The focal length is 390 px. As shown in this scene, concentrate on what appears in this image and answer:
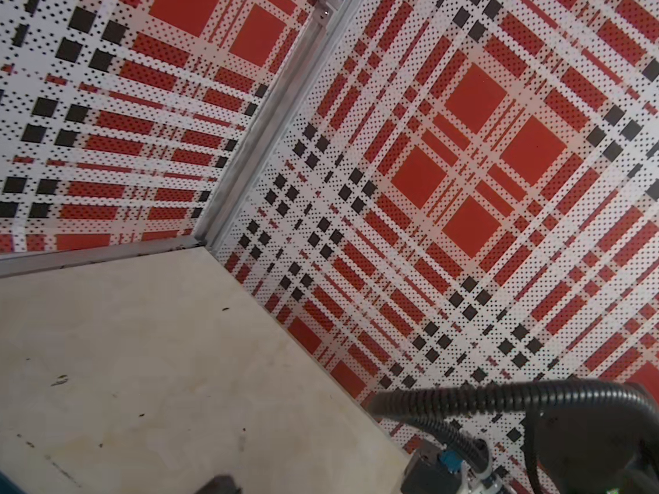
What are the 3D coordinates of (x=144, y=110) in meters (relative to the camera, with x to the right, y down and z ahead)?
(-0.224, -0.160, 0.592)

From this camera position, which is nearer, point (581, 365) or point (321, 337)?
point (581, 365)

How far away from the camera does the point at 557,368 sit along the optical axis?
0.550m

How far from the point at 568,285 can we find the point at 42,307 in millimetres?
670

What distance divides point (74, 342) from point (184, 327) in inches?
4.83

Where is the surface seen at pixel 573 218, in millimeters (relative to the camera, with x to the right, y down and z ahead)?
(360, -42, 517)

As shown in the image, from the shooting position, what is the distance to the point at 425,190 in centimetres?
62.6

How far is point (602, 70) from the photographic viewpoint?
1.579ft

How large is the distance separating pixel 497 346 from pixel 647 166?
1.096ft

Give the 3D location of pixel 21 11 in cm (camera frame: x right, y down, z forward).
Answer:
(-26.0, -19.2, 44.3)

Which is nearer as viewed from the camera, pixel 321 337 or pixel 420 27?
pixel 420 27

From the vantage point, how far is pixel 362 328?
713 millimetres

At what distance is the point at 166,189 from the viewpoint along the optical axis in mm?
706

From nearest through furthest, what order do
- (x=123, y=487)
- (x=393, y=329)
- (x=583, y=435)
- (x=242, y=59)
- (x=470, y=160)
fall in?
1. (x=583, y=435)
2. (x=123, y=487)
3. (x=470, y=160)
4. (x=242, y=59)
5. (x=393, y=329)

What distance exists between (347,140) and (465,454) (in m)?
0.541

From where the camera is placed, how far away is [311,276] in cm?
75.1

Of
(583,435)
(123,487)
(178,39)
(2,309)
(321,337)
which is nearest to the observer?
(583,435)

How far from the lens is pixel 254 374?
602mm

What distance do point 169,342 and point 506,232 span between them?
49.5 centimetres

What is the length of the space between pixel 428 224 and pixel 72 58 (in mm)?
460

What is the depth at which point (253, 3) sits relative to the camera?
0.574m

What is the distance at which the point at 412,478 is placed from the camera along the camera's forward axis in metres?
0.232
